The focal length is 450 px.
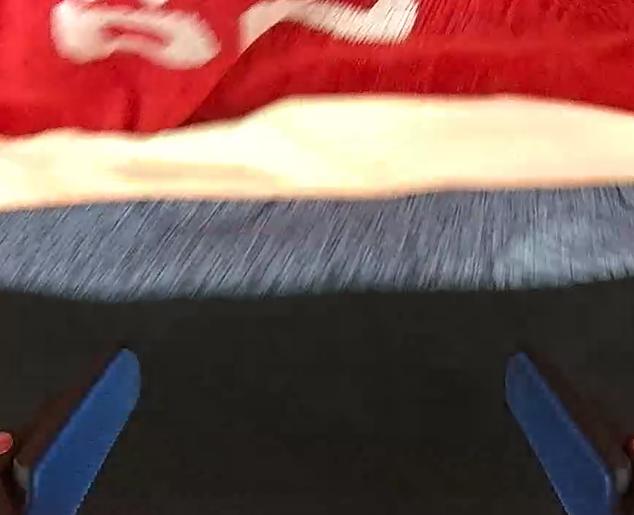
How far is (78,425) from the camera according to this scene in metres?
0.082

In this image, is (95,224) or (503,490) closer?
(503,490)

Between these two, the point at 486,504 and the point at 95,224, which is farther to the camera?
the point at 95,224

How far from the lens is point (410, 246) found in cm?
16.6

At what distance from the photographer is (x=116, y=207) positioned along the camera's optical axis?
0.600 ft

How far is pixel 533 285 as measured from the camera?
0.520ft

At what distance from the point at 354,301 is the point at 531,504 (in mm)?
101

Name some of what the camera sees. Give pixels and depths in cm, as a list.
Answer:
- blue-grey waistband [316,245]: 17.0 cm

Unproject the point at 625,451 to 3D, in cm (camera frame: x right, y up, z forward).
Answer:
(5.8, -3.9, 6.6)

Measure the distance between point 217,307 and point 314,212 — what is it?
5.1cm

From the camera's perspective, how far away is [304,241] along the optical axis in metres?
0.171

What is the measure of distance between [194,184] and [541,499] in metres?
0.181

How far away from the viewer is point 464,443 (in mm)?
140

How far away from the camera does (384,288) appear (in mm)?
162

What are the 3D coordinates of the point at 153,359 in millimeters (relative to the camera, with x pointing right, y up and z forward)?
(-62, -39, 162)

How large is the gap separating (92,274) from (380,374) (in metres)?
0.123

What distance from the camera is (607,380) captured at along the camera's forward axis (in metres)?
0.143
